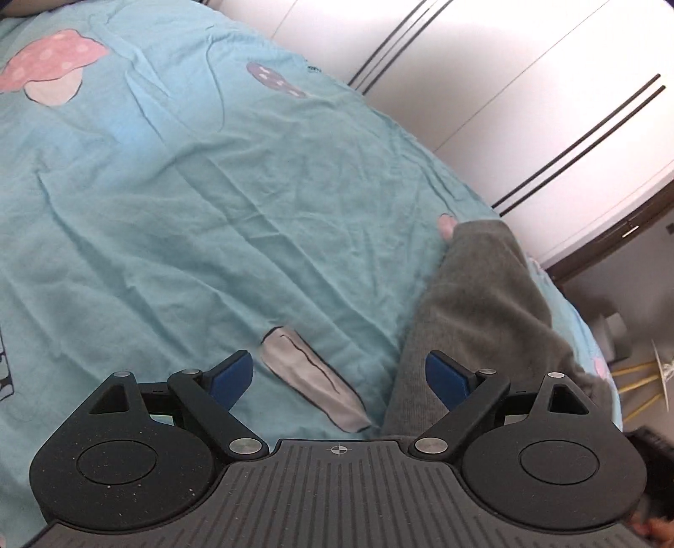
**Question:** How far is the sheet near [190, 190] from the pant leg near [476, 304], in m? Number only.
**Answer:** 0.240

**Question:** How far is the sheet near [190, 190] from me, looking through this camera, in m? Number only.
**Answer:** 0.201

**Question:** For this image, determine the depth of the pant leg near [476, 304]. [m] Number only.
**Answer:** 0.243

**Question:** dist pixel [403, 401] to pixel [165, 321], in m? Number only.
**Answer:** 0.141

**Question:** What's the range from the camera to pixel [338, 175], in m? Number only.
**Answer:** 0.294

**Question:** Which lies at the greater depth: pixel [165, 321] or pixel [523, 406]?
**Answer:** pixel [165, 321]

**Question:** From the camera's viewpoint, is pixel [403, 401] closer in than pixel [223, 224]? (Y/N)
**Answer:** Y

